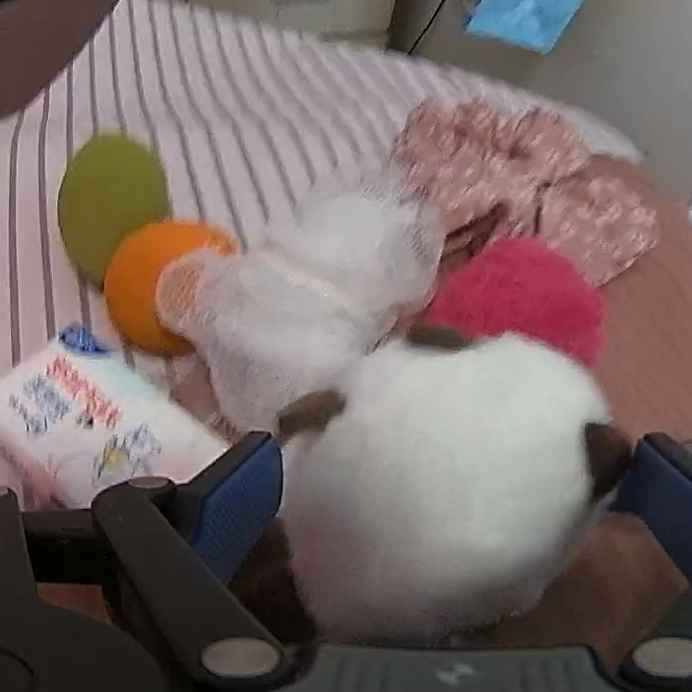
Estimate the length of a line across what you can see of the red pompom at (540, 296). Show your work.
Real span ~ 5.1 cm
Opposite edges: (452, 275), (603, 312)
Span in the image = sqrt((603 - 452)**2 + (312 - 275)**2) = 155 px
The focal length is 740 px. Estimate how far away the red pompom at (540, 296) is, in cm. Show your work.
Distance from the camera = focal length * real span / span in the image = 740 * 5.1 / 155 = 24.3 cm
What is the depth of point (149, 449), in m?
0.173
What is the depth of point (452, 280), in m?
0.235
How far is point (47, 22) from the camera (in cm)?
36.9
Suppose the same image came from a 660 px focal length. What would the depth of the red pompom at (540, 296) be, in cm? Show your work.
Distance from the camera = focal length * real span / span in the image = 660 * 5.1 / 155 = 21.7 cm
